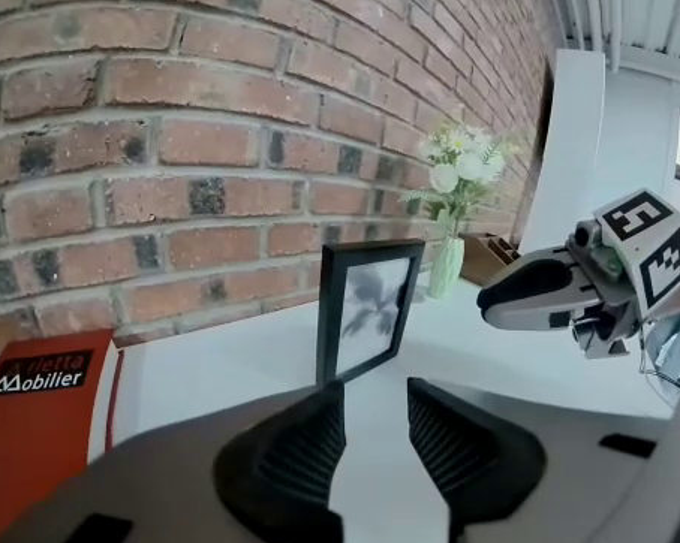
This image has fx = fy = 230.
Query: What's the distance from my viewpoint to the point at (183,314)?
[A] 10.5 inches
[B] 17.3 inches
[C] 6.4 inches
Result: A
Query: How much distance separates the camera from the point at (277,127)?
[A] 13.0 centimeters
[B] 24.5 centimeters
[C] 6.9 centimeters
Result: B
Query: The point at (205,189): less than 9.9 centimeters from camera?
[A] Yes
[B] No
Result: B
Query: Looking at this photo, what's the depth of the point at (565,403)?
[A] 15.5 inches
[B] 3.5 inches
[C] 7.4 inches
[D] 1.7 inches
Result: C
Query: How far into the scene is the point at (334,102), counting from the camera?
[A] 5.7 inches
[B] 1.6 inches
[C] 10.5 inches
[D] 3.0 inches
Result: C
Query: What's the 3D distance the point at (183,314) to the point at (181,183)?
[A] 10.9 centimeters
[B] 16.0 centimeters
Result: B
